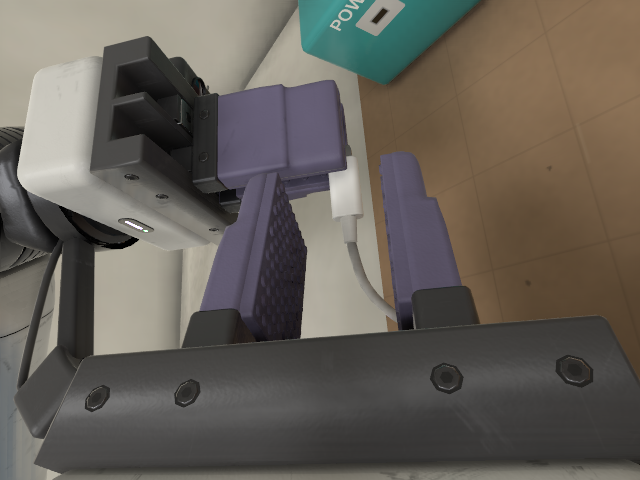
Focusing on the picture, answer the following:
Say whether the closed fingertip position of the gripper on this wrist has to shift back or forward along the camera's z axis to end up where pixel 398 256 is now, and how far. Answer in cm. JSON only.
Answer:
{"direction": "back", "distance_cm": 4.4}

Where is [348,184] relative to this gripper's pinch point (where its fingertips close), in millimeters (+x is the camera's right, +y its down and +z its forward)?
(5, -12, 26)

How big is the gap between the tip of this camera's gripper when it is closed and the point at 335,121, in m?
0.043

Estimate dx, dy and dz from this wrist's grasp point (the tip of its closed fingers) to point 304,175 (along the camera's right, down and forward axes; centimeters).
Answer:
(-1.3, -1.6, 2.9)

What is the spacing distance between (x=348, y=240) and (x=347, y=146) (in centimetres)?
4.2

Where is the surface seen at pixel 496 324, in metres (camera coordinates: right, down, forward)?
(0.029, 0.014, 0.064)

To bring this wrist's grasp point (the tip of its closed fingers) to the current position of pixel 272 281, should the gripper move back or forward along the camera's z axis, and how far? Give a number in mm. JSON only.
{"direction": "back", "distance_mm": 30}

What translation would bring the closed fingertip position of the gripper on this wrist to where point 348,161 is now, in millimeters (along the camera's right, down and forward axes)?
(5, -21, 29)

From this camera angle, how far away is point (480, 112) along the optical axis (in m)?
0.204

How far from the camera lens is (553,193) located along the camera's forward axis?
16.8 cm

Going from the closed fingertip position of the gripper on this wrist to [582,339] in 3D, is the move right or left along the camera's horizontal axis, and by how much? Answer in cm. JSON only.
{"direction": "right", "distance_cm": 3.3}

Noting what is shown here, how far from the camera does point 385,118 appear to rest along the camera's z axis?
26.9 centimetres

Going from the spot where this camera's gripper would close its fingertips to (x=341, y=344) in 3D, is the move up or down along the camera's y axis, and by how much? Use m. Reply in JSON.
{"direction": "down", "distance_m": 0.029}

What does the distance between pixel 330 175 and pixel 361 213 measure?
21 millimetres

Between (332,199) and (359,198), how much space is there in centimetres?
1.1

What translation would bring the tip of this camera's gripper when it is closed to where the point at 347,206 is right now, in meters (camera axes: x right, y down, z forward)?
(0.004, -0.003, 0.023)

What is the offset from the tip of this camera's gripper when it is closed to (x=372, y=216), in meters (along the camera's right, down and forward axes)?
(0.030, -0.006, 0.142)

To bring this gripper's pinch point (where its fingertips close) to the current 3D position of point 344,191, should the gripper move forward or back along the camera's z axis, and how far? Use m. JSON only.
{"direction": "forward", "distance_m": 0.025}

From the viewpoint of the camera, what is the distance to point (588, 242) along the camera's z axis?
0.508 ft

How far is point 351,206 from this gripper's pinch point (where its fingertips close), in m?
0.024
